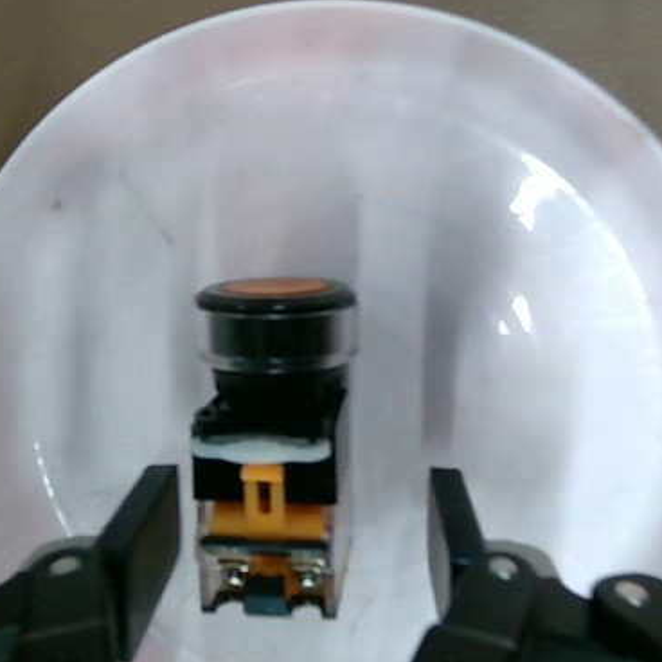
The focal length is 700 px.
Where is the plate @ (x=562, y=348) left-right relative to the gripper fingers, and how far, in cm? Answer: 5.8 to the right
